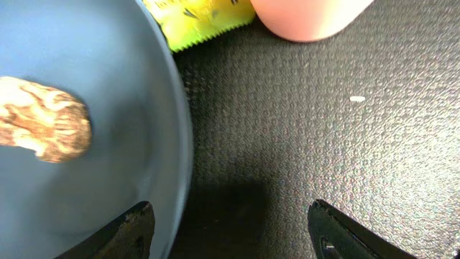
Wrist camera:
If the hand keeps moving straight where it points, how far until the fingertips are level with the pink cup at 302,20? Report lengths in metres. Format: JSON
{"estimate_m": 0.037}
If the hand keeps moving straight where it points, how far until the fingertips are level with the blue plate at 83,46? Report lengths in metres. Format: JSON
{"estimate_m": 0.075}
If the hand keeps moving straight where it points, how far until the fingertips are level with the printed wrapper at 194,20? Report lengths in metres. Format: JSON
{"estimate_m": 0.047}
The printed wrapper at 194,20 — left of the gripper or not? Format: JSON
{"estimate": true}
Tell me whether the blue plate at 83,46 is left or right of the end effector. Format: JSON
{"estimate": "left"}
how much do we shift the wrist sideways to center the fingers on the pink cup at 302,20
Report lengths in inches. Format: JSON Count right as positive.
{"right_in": 1.2}
